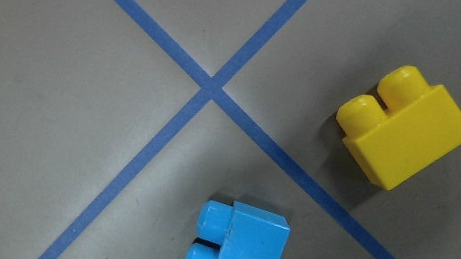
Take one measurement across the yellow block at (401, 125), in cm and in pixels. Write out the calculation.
Real size: about 5.6 cm
Edges: (377, 89), (427, 164)
Apparent size = sqrt((427 - 377)^2 + (164 - 89)^2) = 90 px
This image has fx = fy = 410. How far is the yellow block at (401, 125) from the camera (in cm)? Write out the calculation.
Distance = focal length * real size / apparent size = 410 * 5.6 / 90 = 25.5 cm
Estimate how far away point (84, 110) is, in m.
0.289
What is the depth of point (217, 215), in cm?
26.6
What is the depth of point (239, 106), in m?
0.283
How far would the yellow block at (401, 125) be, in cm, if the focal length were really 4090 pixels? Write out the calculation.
Distance = focal length * real size / apparent size = 4090 * 5.6 / 90 = 254.5 cm
